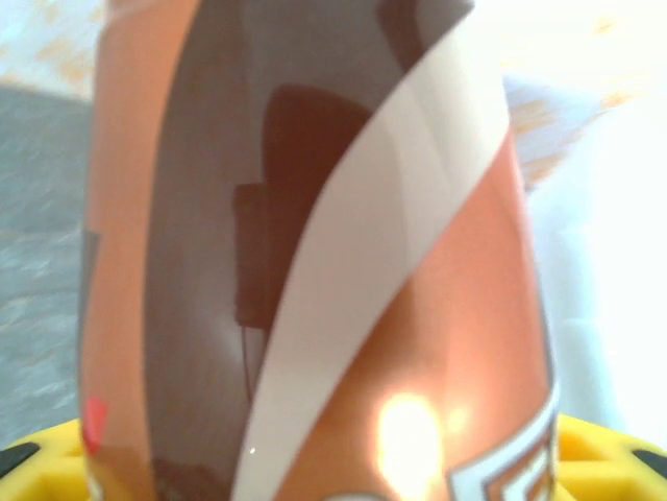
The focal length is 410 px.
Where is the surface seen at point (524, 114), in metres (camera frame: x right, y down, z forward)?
(0.217, -0.151, 0.450)

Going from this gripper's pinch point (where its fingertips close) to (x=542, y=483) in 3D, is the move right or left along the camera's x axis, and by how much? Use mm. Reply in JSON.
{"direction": "right", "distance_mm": 29}

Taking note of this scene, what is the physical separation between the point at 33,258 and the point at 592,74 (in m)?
0.56

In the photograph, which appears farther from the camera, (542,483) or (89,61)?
(89,61)

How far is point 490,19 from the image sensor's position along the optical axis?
364mm

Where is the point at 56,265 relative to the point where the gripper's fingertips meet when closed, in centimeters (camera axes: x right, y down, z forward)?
(-24.6, -2.2, 27.3)

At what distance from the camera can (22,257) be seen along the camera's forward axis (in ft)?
1.19

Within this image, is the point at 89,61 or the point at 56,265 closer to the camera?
the point at 56,265

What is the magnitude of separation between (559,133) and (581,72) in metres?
0.08

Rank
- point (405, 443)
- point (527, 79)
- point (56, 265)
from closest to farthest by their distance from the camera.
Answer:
1. point (405, 443)
2. point (56, 265)
3. point (527, 79)

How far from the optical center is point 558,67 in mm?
399

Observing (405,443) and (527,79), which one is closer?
(405,443)

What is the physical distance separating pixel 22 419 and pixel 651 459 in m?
0.39

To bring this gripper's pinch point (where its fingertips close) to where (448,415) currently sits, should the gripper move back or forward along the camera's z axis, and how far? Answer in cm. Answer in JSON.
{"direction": "back", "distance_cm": 3.8}

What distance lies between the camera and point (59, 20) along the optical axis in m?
0.39

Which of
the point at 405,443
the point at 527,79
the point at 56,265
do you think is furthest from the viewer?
the point at 527,79

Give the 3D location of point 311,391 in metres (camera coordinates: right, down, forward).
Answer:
(-0.002, 0.019, 0.055)

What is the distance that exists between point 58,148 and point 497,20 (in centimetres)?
44.7

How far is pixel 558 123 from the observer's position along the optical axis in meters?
0.46

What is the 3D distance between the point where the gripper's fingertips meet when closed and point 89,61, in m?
0.48

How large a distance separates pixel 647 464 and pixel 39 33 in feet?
1.79

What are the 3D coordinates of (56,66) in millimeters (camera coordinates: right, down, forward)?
(-293, -199, 438)

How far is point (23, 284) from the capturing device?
0.35 m

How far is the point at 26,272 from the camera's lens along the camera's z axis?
1.175 feet

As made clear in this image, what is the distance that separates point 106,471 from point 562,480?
0.07 meters

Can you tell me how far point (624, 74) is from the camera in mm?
401

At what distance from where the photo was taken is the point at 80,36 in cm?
40.6
